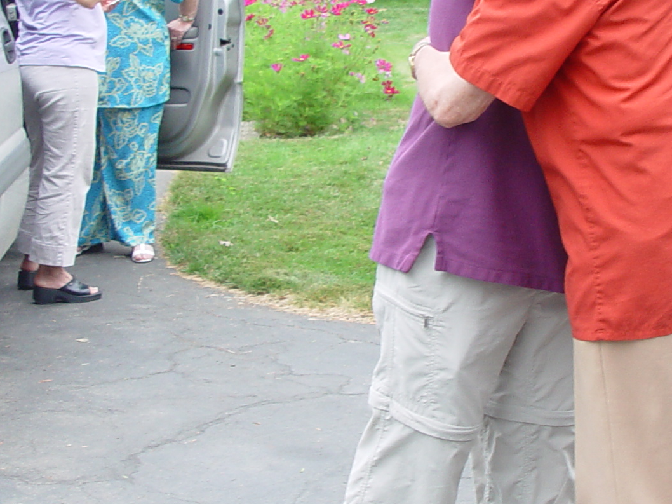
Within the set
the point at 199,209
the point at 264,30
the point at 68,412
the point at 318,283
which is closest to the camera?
the point at 68,412

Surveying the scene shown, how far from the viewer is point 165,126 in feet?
23.2

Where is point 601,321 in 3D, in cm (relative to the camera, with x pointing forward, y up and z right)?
(244, -12, 44)

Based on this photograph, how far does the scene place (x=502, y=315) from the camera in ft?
8.75

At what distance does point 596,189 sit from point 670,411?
15.5 inches

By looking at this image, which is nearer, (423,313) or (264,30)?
(423,313)

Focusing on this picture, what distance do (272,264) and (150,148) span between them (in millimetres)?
791

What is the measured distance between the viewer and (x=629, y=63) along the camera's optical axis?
2385 mm

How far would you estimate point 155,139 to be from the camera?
6767 millimetres

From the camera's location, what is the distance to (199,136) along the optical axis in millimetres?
7164

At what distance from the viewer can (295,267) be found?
21.4 ft

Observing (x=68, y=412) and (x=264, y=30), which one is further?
(x=264, y=30)

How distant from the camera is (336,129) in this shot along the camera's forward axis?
10578 mm

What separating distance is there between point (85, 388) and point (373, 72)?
6957 mm

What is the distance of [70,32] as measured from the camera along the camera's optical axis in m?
5.91

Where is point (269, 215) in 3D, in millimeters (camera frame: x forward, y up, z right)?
(7704, 195, -346)

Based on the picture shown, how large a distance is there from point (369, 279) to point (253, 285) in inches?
19.5

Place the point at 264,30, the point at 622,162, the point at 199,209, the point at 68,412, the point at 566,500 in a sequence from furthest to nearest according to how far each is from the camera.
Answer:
the point at 264,30 > the point at 199,209 > the point at 68,412 > the point at 566,500 > the point at 622,162

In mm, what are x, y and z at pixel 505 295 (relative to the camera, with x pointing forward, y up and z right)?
(2655, -78, 308)

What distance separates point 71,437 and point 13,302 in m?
1.78

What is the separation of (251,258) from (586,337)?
4321mm

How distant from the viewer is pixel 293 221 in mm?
7532
